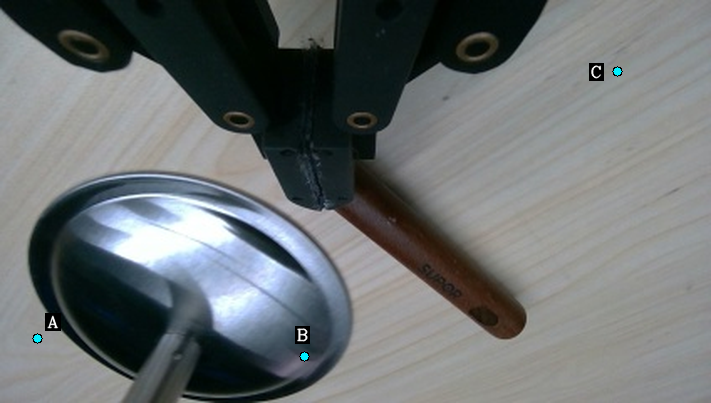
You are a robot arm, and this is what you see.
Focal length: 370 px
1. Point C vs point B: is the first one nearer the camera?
Yes
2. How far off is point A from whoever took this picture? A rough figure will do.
194 mm
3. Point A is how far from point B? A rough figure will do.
145 mm
